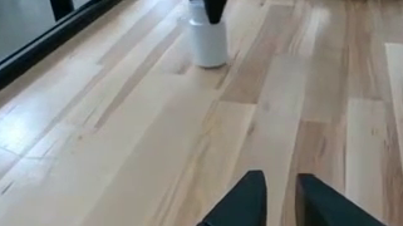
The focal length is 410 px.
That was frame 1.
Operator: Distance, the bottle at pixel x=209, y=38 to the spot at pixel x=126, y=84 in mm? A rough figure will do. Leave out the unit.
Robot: 103
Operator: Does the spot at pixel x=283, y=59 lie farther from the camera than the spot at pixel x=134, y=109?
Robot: yep
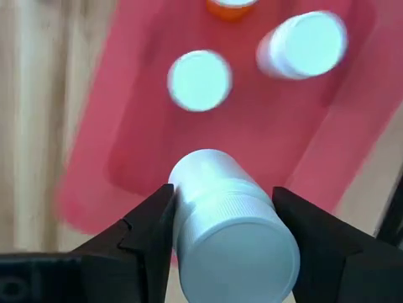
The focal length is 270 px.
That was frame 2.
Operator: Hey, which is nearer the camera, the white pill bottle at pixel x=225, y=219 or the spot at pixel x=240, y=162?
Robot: white pill bottle at pixel x=225, y=219
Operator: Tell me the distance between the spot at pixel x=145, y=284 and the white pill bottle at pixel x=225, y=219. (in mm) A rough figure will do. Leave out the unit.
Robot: 25
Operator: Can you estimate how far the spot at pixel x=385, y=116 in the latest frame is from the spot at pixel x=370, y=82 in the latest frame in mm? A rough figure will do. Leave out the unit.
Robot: 39
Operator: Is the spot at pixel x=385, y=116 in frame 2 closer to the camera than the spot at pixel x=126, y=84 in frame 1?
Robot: yep
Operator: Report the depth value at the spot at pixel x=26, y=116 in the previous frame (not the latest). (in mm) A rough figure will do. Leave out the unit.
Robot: 415
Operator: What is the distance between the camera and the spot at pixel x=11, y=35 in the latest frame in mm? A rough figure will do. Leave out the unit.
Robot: 227
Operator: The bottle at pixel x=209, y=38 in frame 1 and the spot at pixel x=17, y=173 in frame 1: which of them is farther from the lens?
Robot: bottle at pixel x=209, y=38 in frame 1
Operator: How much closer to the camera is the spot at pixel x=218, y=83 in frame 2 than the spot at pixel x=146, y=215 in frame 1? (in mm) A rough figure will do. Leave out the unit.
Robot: 128
